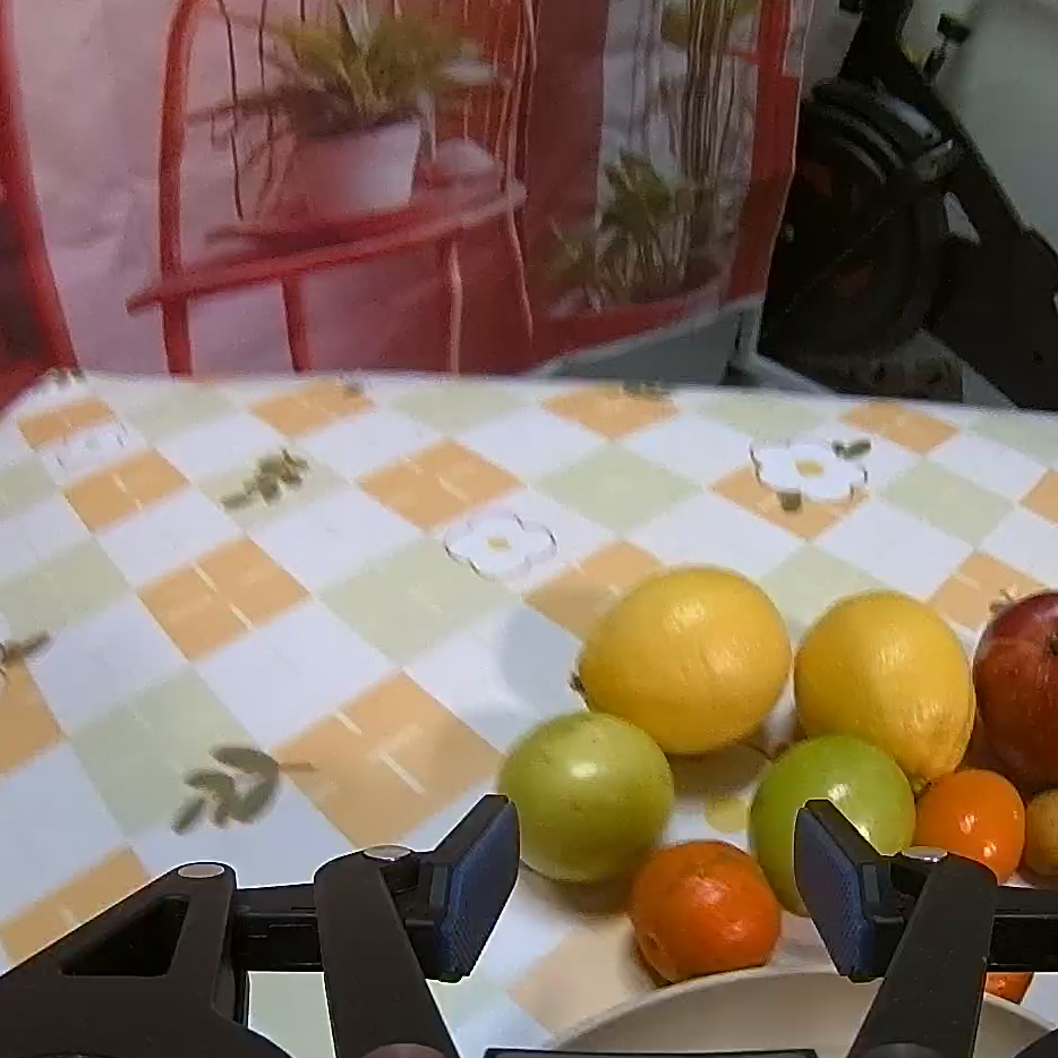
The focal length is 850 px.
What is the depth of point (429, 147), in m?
0.744
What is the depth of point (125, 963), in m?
0.074
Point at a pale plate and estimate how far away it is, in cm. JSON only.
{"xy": [748, 1008], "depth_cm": 18.1}
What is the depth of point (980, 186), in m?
1.067
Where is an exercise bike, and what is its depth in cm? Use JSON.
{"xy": [868, 266], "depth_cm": 124.7}
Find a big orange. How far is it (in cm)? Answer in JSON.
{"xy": [704, 911], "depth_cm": 18.9}
